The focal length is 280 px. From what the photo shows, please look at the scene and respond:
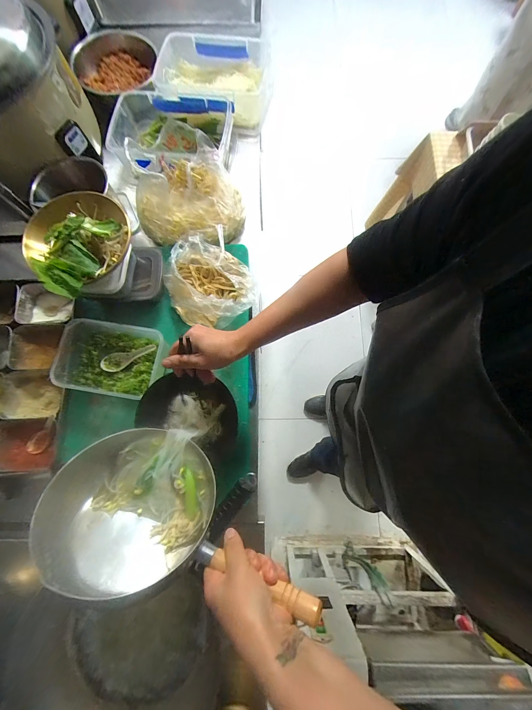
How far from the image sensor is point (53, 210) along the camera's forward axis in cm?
52.4

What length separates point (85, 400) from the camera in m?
0.60

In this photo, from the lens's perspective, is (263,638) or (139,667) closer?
(263,638)

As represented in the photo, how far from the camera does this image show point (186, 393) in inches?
22.73

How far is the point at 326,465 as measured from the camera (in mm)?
1225

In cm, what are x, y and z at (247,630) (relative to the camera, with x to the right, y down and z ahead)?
(-1.8, 26.7, 26.9)

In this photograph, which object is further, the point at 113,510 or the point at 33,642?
the point at 33,642

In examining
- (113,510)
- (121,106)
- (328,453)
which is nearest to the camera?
(113,510)

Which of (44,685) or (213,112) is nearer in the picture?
(44,685)

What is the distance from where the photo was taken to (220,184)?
0.63 meters

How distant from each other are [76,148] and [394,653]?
1.53 m

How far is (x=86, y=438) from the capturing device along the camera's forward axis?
1.959 feet

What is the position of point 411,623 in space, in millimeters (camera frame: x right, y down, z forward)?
(613, 1126, 1166)

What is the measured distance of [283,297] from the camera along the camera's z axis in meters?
0.42

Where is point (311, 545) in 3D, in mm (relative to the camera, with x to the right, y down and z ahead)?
(208, 864, 1258)

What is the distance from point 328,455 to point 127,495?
94.2 cm

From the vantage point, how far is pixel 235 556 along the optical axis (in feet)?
1.08

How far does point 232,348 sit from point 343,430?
0.820 ft

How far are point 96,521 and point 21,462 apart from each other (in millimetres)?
349

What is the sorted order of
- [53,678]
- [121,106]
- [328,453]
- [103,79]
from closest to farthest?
[53,678] → [121,106] → [103,79] → [328,453]

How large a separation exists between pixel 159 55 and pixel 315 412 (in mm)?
1389

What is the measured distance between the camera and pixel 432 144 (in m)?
0.87

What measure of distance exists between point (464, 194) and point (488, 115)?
6.973ft
